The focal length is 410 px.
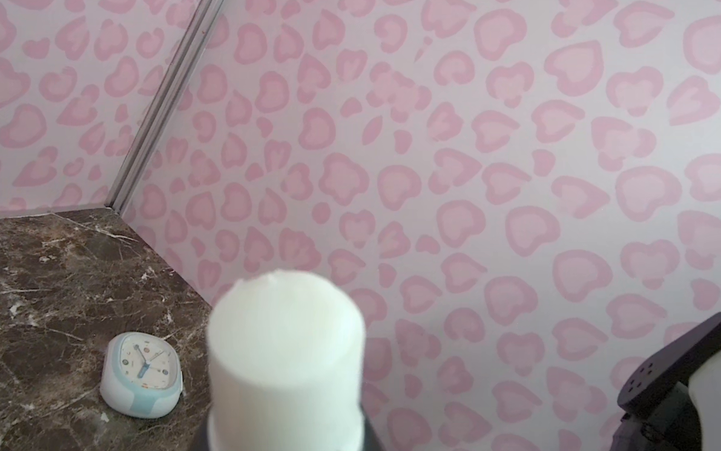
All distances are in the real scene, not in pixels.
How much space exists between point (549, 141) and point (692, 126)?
161mm

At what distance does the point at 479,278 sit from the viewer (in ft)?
2.272

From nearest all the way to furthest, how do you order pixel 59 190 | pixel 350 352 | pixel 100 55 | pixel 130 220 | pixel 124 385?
pixel 350 352 → pixel 124 385 → pixel 100 55 → pixel 59 190 → pixel 130 220

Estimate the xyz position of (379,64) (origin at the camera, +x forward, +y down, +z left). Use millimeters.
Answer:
(683, -254, -28)

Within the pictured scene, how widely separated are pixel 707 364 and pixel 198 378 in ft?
1.755

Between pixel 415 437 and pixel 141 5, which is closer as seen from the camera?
pixel 141 5

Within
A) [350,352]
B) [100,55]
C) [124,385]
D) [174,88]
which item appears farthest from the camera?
[174,88]

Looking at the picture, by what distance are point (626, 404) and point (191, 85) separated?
76.7 cm

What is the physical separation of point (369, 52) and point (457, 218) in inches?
11.61

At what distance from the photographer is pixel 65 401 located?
0.404m

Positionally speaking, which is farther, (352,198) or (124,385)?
(352,198)

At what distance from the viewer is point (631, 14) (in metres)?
0.622

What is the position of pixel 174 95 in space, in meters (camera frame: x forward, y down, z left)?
(0.733, -0.240, 0.367)

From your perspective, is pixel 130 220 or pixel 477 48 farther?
pixel 130 220

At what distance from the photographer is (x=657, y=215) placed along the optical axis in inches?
25.30

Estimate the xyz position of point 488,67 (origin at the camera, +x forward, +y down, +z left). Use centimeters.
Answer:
(65.8, -23.0, -19.0)

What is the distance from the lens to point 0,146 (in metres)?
0.499

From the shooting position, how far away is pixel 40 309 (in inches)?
18.19

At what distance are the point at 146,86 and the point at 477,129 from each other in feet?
1.927

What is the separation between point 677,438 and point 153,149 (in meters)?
0.829

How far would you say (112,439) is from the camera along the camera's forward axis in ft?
1.350

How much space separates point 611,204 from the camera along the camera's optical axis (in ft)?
2.137

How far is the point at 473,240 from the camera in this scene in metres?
0.689
